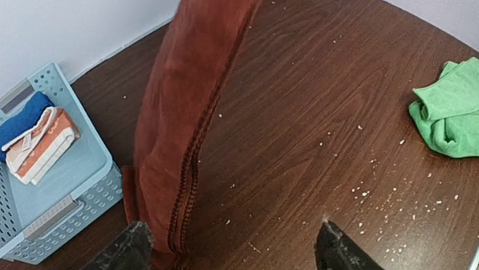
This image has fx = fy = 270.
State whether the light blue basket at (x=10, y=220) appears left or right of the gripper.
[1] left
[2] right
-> [1] left
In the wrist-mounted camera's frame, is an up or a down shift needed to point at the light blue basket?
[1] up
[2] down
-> [2] down
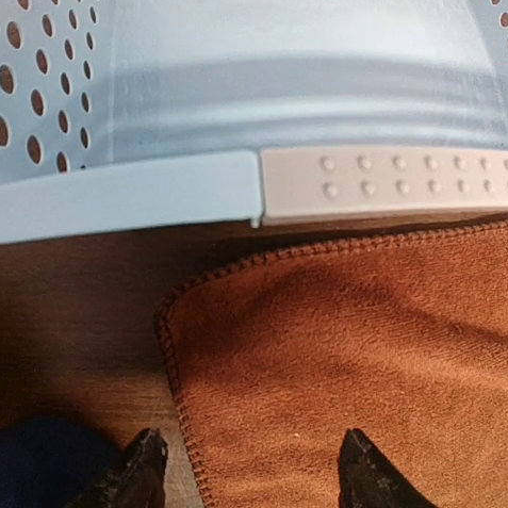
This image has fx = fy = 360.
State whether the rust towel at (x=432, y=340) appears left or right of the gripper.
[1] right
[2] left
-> [1] right
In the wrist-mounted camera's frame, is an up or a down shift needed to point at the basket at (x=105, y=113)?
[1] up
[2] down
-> [1] up
